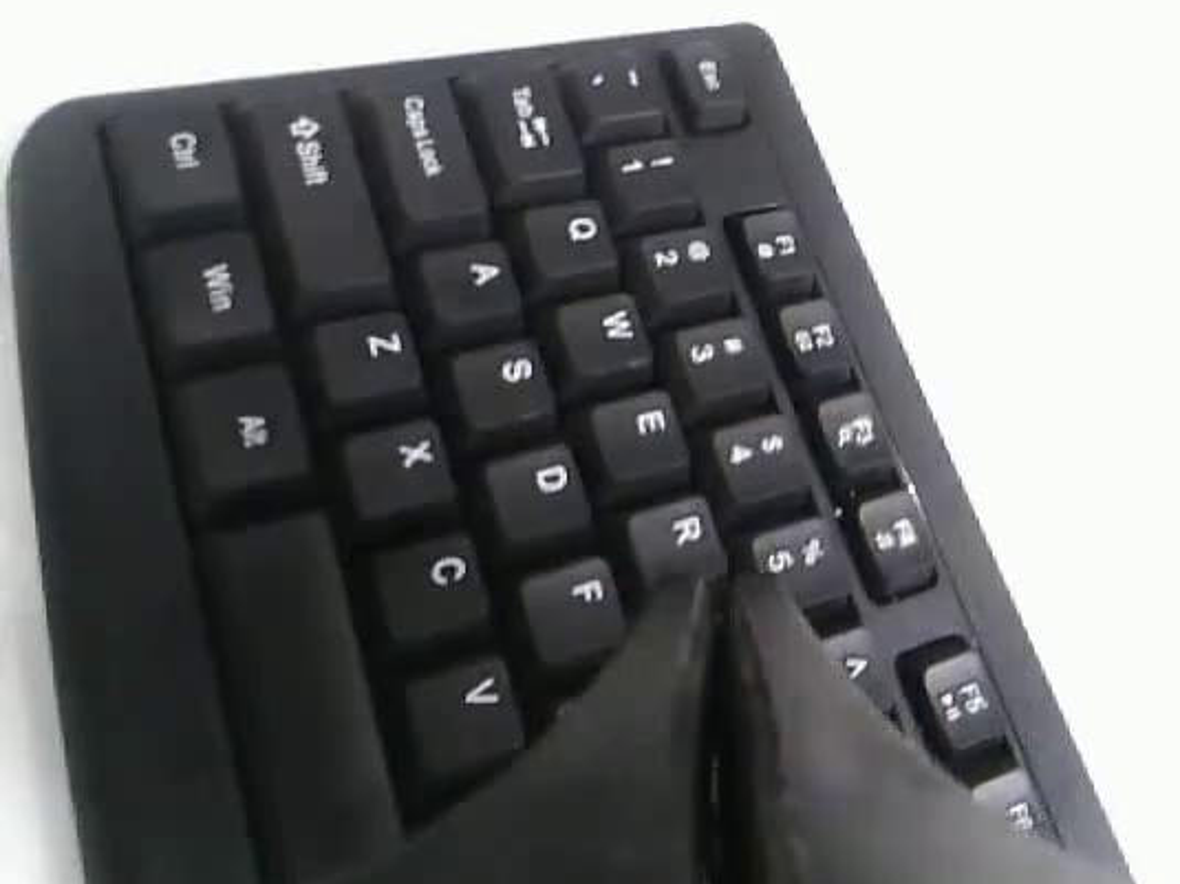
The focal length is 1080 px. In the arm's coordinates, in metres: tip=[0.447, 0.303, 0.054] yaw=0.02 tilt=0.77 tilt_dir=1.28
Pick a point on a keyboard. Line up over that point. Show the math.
Keyboard: at (424, 360)
Spot straight below the gripper: (587, 747)
Offset right in the image ≈ -0.033 m
Offset up in the image ≈ 0.059 m
Image right, in the arm's axes = (cos(yaw), sin(yaw)) = (cos(0.02), sin(0.02)) = (1.000, 0.020)
Image up, in the arm's axes = (-sin(yaw), cos(yaw)) = (-0.020, 1.000)
Move = offset right * image right + offset up * image up = -0.033 * (1.000, 0.020) + 0.059 * (-0.020, 1.000) = (-0.034, 0.058) m
New position = tip + move = (0.447, 0.303) + (-0.034, 0.058) = (0.413, 0.361) m
Distance to move = sqrt((-0.034)^2 + 0.058^2) = 0.067 m
Lined up before the move (within 0.02 m)? 0.067 >= 0.02, so no
